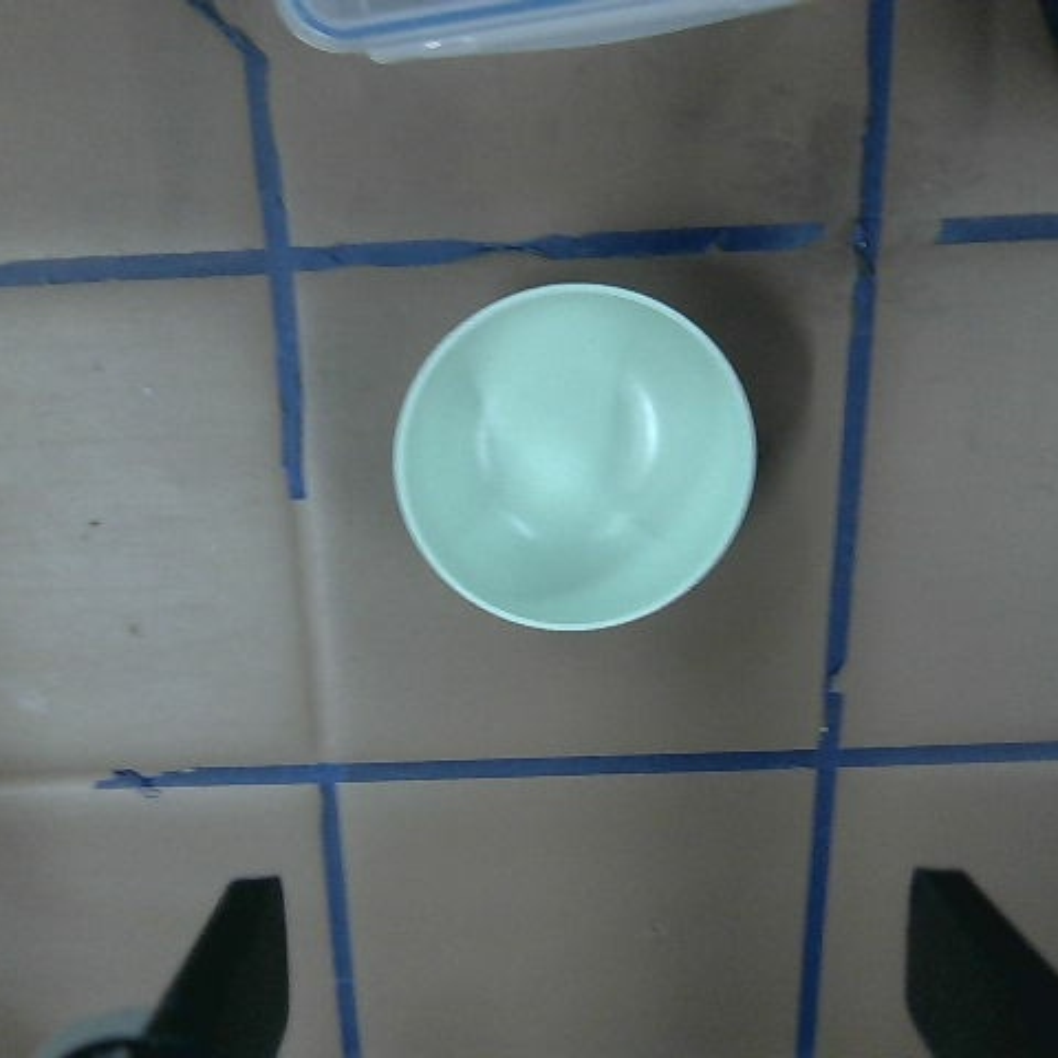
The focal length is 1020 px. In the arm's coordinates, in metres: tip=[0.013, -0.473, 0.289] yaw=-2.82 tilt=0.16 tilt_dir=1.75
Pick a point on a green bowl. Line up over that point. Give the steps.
Green bowl: at (578, 439)
Spot straight below the gripper: (560, 496)
Offset right in the picture ≈ 0.008 m
Offset up in the picture ≈ 0.024 m
Picture right, in the arm's axes = (cos(yaw), sin(yaw)) = (cos(-2.82), sin(-2.82)) = (-0.949, -0.316)
Picture up, in the arm's axes = (-sin(yaw), cos(yaw)) = (0.316, -0.949)
Move = offset right · picture right + offset up · picture up = 0.008 · (-0.949, -0.316) + 0.024 · (0.316, -0.949) = (0.000, -0.025) m
Target = tip + move = (0.013, -0.473) + (0.000, -0.025) = (0.013, -0.498) m
Length of the move = √(0.000² + (-0.025)²) = 0.025 m
Lined up to begin with (within 0.02 m)? 0.025 ≥ 0.02, so no
